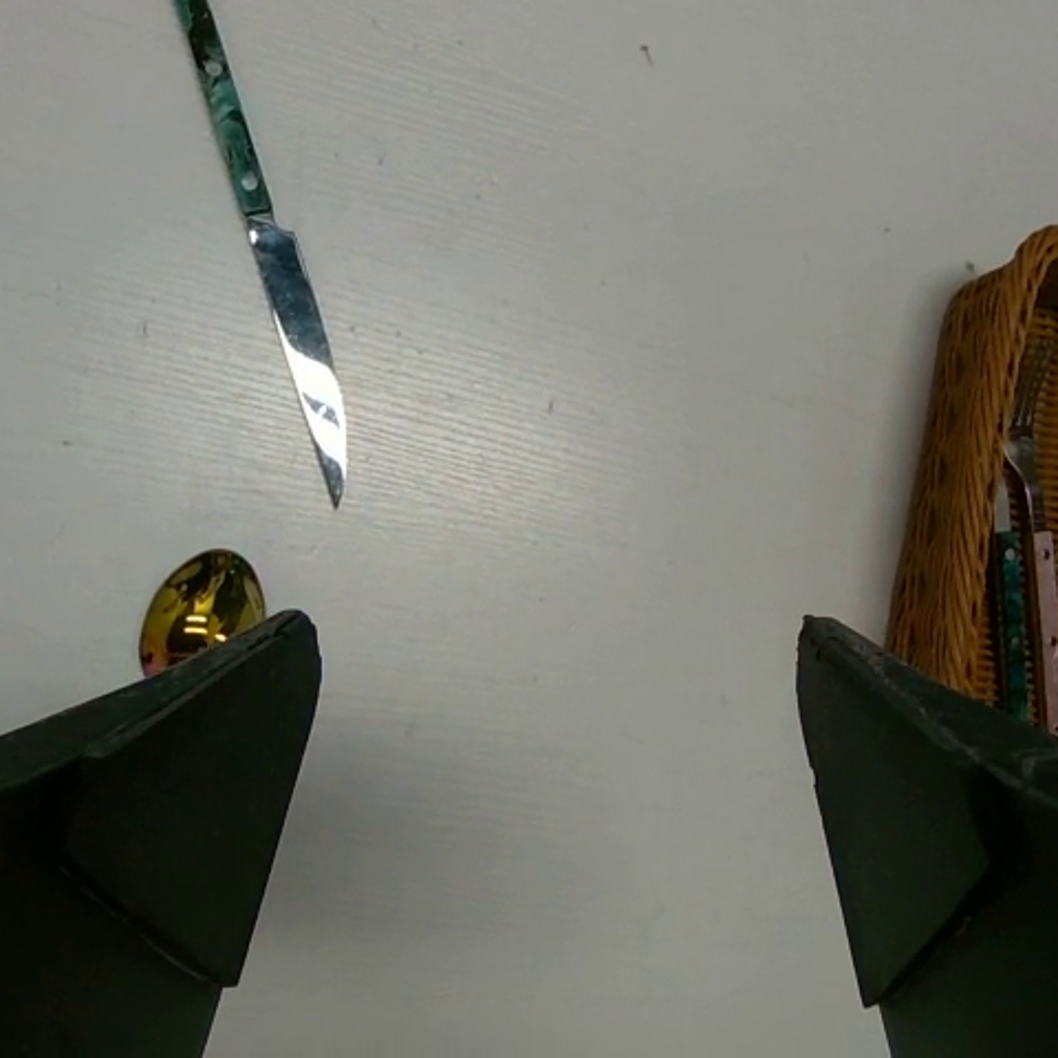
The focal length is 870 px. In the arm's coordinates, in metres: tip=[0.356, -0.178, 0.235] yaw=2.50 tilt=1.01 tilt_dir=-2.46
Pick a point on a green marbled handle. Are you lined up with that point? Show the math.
Green marbled handle: pixel (217, 82)
Where the gripper would land if lowered vertically: (380, 615)
Offset right in the picture ≈ -0.071 m
Offset up in the picture ≈ 0.212 m
Picture right, in the arm's axes = (cos(yaw), sin(yaw)) = (cos(2.50), sin(2.50)) = (-0.801, 0.598)
Picture up, in the arm's axes = (-sin(yaw), cos(yaw)) = (-0.598, -0.801)
Move = offset right · picture right + offset up · picture up = -0.071 · (-0.801, 0.598) + 0.212 · (-0.598, -0.801) = (-0.070, -0.212) m
Goal = tip + move = (0.356, -0.178) + (-0.070, -0.212) = (0.286, -0.390) m
Distance to move = √((-0.070)² + (-0.212)²) = 0.223 m
Lined up (within 0.02 m)? 0.223 ≥ 0.02, so no
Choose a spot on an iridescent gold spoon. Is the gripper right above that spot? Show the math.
Iridescent gold spoon: pixel (208, 600)
Where the gripper would land if lowered vertically: (380, 615)
Offset right in the picture ≈ -0.066 m
Offset up in the picture ≈ 0.006 m
Picture right, in the arm's axes = (cos(yaw), sin(yaw)) = (cos(2.50), sin(2.50)) = (-0.801, 0.598)
Picture up, in the arm's axes = (-sin(yaw), cos(yaw)) = (-0.598, -0.801)
Move = offset right · picture right + offset up · picture up = -0.066 · (-0.801, 0.598) + 0.006 · (-0.598, -0.801) = (0.049, -0.044) m
Goal = tip + move = (0.356, -0.178) + (0.049, -0.044) = (0.405, -0.222) m
Distance to move = √(0.049² + (-0.044)²) = 0.066 m
Lined up (within 0.02 m)? 0.066 ≥ 0.02, so no
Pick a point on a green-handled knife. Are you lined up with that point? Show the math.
Green-handled knife: pixel (276, 247)
Where the gripper would land if lowered vertically: (380, 615)
Offset right in the picture ≈ -0.046 m
Offset up in the picture ≈ 0.148 m
Picture right, in the arm's axes = (cos(yaw), sin(yaw)) = (cos(2.50), sin(2.50)) = (-0.801, 0.598)
Picture up, in the arm's axes = (-sin(yaw), cos(yaw)) = (-0.598, -0.801)
Move = offset right · picture right + offset up · picture up = -0.046 · (-0.801, 0.598) + 0.148 · (-0.598, -0.801) = (-0.052, -0.146) m
Goal = tip + move = (0.356, -0.178) + (-0.052, -0.146) = (0.304, -0.324) m
Distance to move = √((-0.052)² + (-0.146)²) = 0.155 m
Lined up (within 0.02 m)? 0.155 ≥ 0.02, so no
